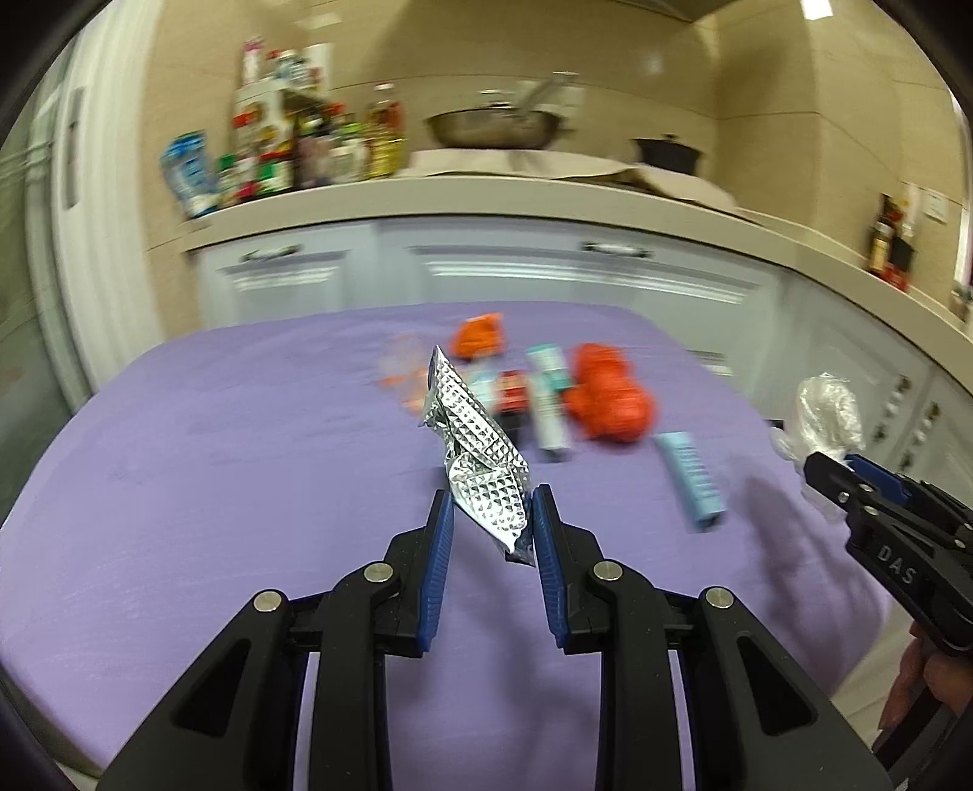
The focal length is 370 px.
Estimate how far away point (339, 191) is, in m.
0.48
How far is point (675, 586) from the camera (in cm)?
16.2
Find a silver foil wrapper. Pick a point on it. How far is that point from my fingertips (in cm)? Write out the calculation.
Where the fingertips would meet: pixel (491, 506), depth ~ 13.1 cm
Silver foil wrapper: pixel (488, 473), depth ~ 12.4 cm
Ahead = object depth - fingertip depth = 12.4 - 13.1 = -0.7 cm
Right of the fingertips ~ -0.1 cm
Down from the fingertips ~ -1.3 cm
Distance = sqrt(ahead**2 + right**2 + down**2) = sqrt((-0.7)**2 + (-0.1)**2 + (-1.3)**2) = 1.5 cm
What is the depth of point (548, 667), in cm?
13.1
